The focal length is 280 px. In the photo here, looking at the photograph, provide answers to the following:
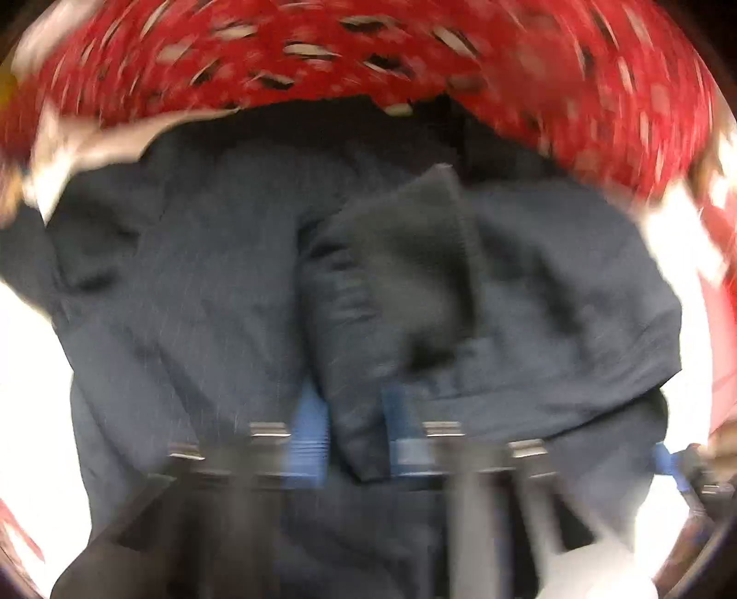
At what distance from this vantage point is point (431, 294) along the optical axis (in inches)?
4.19

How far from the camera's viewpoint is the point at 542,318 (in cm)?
11.4

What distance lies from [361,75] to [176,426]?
13.10 inches

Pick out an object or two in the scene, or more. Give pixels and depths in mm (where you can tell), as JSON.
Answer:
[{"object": "dark garment", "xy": [221, 277], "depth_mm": 126}, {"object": "red patterned blanket", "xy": [369, 51]}]

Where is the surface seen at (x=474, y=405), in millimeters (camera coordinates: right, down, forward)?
(47, 40, 99)

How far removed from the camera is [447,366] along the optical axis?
0.342ft

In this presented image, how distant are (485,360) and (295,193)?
0.420ft

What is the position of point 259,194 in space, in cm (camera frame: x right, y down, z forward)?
(-5.4, -6.2, 14.7)

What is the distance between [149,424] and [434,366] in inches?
4.84

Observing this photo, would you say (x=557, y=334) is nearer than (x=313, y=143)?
Yes

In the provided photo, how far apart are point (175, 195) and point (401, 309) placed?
160 mm

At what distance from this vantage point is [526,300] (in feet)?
0.39

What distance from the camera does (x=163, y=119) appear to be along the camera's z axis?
20.1 centimetres

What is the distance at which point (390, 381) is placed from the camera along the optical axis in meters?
0.10

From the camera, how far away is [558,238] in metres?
0.12

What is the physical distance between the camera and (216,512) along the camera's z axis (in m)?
0.05

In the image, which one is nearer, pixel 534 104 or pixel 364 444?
pixel 364 444

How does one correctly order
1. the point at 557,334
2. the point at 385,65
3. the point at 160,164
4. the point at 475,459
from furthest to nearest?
1. the point at 385,65
2. the point at 160,164
3. the point at 557,334
4. the point at 475,459
